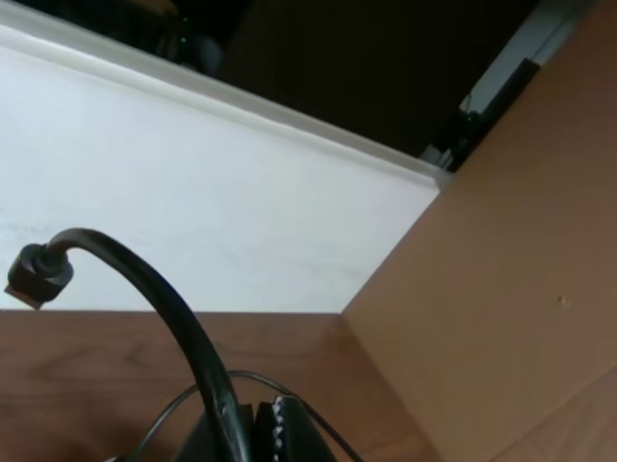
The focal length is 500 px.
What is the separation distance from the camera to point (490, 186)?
95.1 cm

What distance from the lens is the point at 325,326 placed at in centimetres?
108.8

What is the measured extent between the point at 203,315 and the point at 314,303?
0.284 m

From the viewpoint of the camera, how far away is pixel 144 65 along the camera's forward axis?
546 millimetres

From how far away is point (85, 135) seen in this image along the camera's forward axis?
53.4cm

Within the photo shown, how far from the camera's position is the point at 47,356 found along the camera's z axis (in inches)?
24.29

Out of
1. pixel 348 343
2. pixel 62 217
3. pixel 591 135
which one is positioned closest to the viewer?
pixel 62 217

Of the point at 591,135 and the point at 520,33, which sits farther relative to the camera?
the point at 520,33

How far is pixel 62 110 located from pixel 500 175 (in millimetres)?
741

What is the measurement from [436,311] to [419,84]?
428mm

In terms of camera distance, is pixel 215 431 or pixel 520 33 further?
pixel 520 33

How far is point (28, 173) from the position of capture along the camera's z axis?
0.526 metres

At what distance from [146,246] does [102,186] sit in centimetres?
13.3

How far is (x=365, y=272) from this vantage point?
109.6 cm

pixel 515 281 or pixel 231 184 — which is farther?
pixel 515 281

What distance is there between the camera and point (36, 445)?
52.0 cm

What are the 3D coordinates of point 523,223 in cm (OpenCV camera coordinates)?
(36.5, -1.2, 90.8)

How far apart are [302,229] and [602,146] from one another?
485 mm

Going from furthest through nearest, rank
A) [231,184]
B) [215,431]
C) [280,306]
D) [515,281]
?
[280,306], [515,281], [231,184], [215,431]

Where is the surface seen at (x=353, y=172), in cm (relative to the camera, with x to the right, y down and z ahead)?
(7.0, -9.5, 83.9)

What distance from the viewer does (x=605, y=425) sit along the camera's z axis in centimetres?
80.3

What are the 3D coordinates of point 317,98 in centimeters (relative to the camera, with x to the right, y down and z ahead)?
(1.2, -22.3, 85.8)

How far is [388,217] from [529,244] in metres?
0.246
